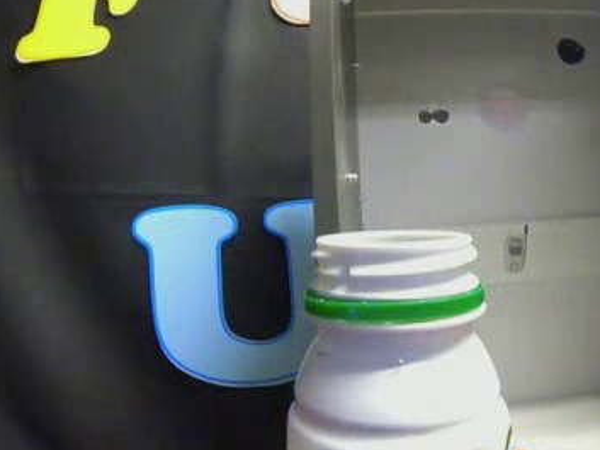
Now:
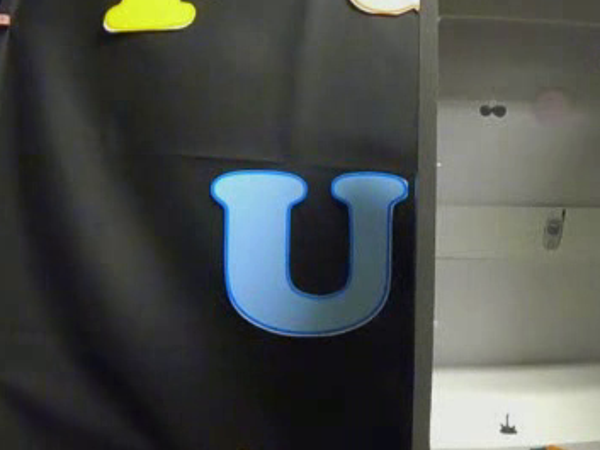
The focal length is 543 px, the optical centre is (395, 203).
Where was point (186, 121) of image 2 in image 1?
[104, 155]
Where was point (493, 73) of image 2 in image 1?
[431, 74]
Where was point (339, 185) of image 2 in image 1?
[272, 217]
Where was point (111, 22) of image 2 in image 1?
[23, 52]
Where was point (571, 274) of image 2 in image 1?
[541, 298]
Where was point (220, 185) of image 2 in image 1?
[142, 224]
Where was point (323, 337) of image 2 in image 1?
[265, 386]
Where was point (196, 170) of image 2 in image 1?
[117, 208]
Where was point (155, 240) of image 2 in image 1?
[77, 285]
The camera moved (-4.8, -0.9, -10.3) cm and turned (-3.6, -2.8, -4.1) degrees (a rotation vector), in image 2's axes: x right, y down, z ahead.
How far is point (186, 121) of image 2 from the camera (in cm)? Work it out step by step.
Same point in image 1: (104, 155)
Lens distortion: too large to triangulate
Depth ≈ 85.5 cm
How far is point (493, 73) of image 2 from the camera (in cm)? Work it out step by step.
Same point in image 1: (431, 74)
Lens distortion: too large to triangulate
Depth ≈ 71.9 cm
